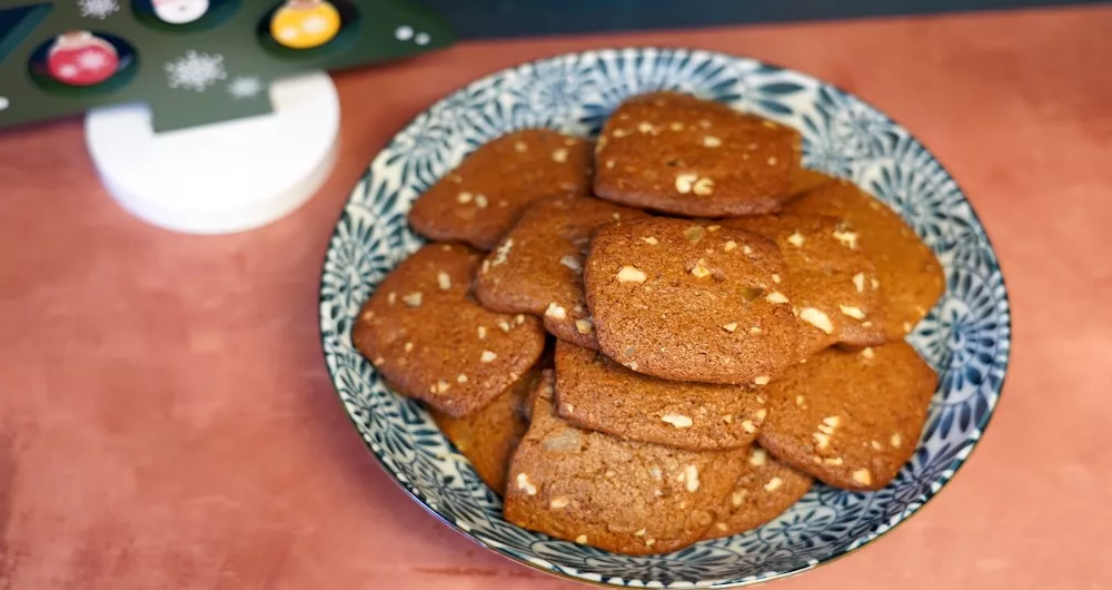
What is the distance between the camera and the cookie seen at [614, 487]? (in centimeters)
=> 44.1 centimeters
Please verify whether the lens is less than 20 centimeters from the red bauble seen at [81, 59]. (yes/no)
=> no
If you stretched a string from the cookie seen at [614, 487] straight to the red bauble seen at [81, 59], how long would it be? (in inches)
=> 9.5 inches
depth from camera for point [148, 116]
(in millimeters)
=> 547 millimeters
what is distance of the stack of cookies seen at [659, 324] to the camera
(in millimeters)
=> 436 millimeters
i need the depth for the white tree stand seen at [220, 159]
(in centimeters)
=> 53.5 centimeters
